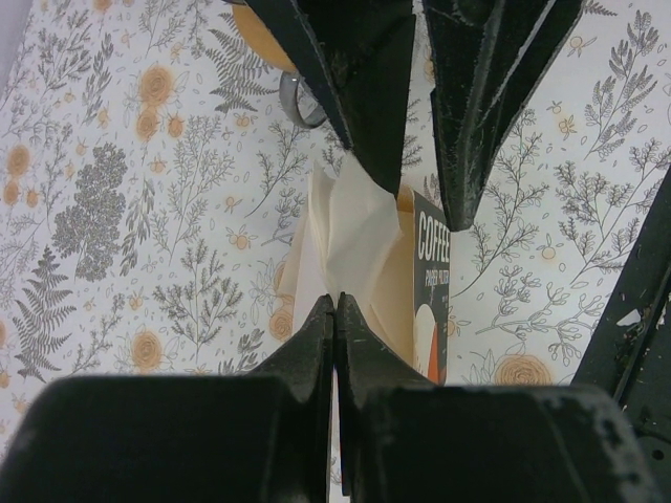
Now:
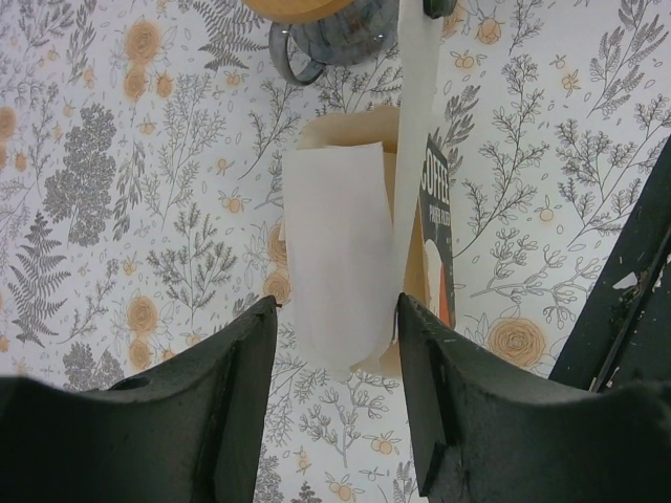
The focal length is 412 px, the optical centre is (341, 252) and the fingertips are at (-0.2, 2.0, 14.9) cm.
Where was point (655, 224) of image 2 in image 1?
[655, 262]
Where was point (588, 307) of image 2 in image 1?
[593, 344]
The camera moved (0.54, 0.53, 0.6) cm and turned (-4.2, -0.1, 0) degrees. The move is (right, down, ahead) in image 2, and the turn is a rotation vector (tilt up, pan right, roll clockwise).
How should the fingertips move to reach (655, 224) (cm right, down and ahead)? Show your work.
In image 1: (655, 262)
Lens distortion: small
Without the rotation = (655, 262) rotated by (4.2, 0.1, 0) degrees = (656, 232)
Parallax in y = 232 − 224 = 8 px, too small to triangulate
Estimated depth ≈ 27.7 cm
Right of the camera ≈ 21.4 cm
Down from the camera ≈ -1.9 cm
From the fingertips = (right, down, depth) − fingertips = (21.4, -1.9, 27.7) − (-0.2, 2.0, 14.9) = (21.6, -3.9, 12.8) cm
If I closed now, would that point be between the fingertips? no
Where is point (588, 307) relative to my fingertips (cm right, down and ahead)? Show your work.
In image 1: (593, 344)
Lens distortion: small
Without the rotation = (593, 344) rotated by (4.2, 0.1, 0) degrees = (591, 313)
Parallax in y = 313 − 307 = 6 px, too small to triangulate
Estimated depth ≈ 29.1 cm
Right of the camera ≈ 17.6 cm
Down from the camera ≈ 3.9 cm
From the fingertips = (right, down, depth) − fingertips = (17.6, 3.9, 29.1) − (-0.2, 2.0, 14.9) = (17.8, 1.9, 14.2) cm
If I closed now, would that point be between the fingertips? no
